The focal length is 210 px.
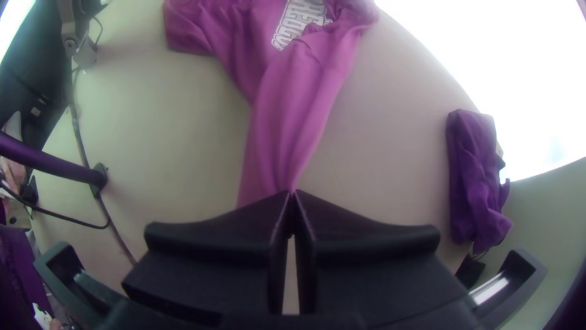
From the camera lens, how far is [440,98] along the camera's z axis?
0.372 meters

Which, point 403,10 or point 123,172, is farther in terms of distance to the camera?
point 403,10

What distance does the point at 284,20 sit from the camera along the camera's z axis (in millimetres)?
383

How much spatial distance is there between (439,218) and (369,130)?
215mm

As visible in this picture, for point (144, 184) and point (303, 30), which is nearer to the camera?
point (144, 184)

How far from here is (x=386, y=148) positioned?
32.1cm

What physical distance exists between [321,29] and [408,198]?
0.349 m

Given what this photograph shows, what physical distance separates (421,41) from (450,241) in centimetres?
46.8

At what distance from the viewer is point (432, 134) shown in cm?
34.1

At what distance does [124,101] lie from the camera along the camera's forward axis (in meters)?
0.299

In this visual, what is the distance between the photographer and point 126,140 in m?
0.279

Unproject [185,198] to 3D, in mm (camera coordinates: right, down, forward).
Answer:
(-157, 85, 267)

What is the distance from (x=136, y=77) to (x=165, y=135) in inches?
6.22

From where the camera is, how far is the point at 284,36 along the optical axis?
0.366 meters

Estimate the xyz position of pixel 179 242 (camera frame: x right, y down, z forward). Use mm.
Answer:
(-24, 22, 36)

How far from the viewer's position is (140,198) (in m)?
0.257

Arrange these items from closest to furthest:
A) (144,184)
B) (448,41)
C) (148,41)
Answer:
(144,184) → (148,41) → (448,41)

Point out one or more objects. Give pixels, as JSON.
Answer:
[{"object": "t-shirt", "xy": [293, 109]}]
